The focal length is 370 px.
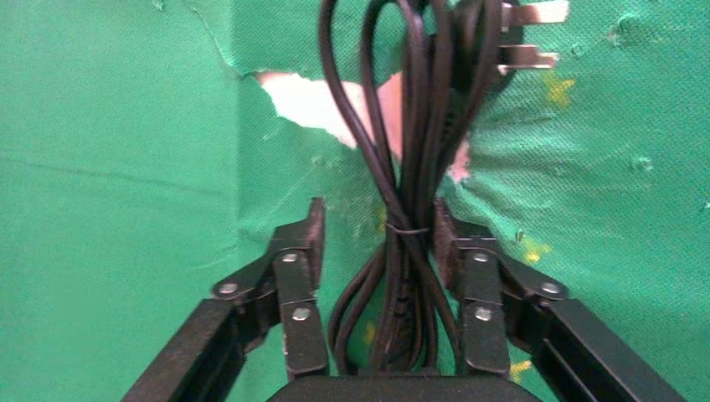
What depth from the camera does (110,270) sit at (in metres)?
0.227

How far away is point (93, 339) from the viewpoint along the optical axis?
0.245 metres

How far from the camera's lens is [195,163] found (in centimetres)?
19.4

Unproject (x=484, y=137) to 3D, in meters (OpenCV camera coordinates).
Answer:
(0.055, -0.029, 0.155)

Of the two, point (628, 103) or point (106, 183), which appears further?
point (106, 183)

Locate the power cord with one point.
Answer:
[410, 193]

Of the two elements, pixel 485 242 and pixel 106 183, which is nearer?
pixel 485 242

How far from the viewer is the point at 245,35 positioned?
0.172m

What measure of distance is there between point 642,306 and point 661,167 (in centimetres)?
5.9

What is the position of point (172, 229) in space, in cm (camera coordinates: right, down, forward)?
(-10.5, 1.4, 20.8)

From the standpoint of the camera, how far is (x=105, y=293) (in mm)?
233

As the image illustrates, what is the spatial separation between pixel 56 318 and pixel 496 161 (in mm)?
300

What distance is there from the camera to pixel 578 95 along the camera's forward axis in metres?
0.143

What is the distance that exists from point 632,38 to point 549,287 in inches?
4.00

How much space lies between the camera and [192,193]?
199mm

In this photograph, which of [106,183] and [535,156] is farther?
[106,183]

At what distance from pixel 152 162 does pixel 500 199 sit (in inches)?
7.17

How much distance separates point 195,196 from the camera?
0.199 meters
